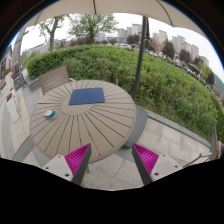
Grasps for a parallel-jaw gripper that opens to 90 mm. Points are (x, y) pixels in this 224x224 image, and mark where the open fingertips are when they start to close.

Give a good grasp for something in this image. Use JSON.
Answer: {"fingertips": [[51, 119], [56, 112]]}

